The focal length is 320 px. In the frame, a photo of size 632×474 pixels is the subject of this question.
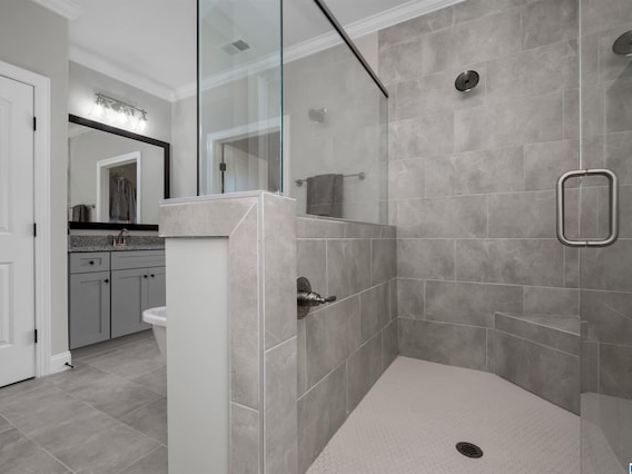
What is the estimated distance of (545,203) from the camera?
2.01 metres

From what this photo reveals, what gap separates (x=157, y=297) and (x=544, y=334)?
10.2 ft

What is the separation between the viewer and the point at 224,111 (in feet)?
4.01

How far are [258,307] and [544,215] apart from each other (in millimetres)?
1965

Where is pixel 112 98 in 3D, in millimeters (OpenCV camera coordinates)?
(-2135, -1454, 3228)

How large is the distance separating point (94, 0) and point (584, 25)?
10.1 ft

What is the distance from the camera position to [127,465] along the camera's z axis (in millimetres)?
1268

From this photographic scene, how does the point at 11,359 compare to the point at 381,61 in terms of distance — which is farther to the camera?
the point at 381,61

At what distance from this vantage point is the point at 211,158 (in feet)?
3.86

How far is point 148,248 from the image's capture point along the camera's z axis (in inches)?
119

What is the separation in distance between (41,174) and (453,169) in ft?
9.39

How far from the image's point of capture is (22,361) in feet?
6.64

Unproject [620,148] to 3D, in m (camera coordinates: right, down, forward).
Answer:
(0.83, -0.24, 0.91)

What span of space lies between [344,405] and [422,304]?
3.59ft

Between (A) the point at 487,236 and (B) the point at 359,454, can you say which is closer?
(B) the point at 359,454

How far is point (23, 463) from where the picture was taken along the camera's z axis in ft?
4.16

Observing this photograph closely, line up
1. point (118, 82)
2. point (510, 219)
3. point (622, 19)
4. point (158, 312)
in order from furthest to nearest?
point (118, 82) → point (510, 219) → point (158, 312) → point (622, 19)

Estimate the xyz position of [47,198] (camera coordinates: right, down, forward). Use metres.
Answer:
(-1.89, -0.27, 2.14)

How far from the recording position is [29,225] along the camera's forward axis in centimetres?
207

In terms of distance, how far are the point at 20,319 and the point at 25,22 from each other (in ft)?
6.58

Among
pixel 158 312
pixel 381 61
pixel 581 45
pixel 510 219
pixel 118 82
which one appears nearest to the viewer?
pixel 581 45

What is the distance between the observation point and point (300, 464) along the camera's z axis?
1.14m

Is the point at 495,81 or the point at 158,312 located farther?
the point at 495,81
